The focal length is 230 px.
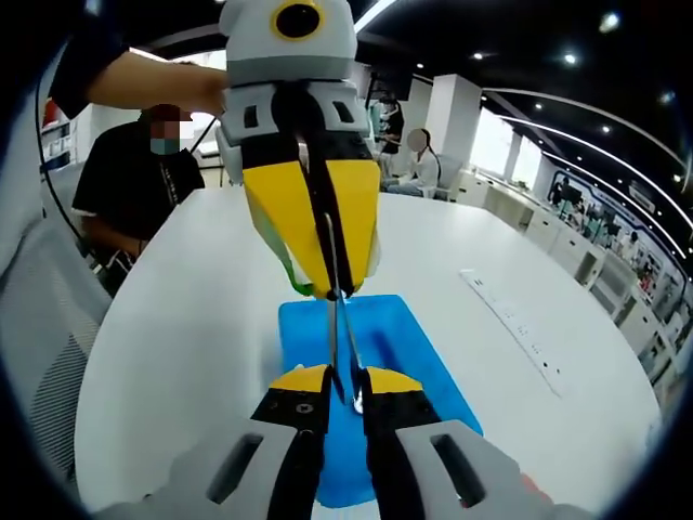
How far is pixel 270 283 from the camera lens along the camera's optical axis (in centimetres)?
29.1

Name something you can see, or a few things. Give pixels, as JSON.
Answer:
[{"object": "tweezers", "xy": [334, 345]}]

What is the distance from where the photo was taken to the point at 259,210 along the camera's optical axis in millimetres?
81

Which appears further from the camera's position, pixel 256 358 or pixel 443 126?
pixel 443 126

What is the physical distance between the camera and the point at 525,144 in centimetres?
367.5

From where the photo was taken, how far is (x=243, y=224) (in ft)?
1.352

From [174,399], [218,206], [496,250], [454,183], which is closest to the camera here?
[174,399]

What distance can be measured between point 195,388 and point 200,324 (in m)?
0.079

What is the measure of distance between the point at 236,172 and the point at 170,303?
235 millimetres

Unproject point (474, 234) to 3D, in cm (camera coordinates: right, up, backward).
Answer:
(37.4, 9.1, -60.1)

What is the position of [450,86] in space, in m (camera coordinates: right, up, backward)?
(1.754, 3.070, -2.722)

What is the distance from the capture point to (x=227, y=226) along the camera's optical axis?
0.397 m

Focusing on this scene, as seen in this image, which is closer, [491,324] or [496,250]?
[491,324]

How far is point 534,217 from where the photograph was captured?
1.841m

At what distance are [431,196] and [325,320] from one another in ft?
7.303

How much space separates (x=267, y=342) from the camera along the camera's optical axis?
0.216 m

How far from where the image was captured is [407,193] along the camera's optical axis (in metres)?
2.087

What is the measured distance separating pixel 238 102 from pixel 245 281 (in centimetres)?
23.7
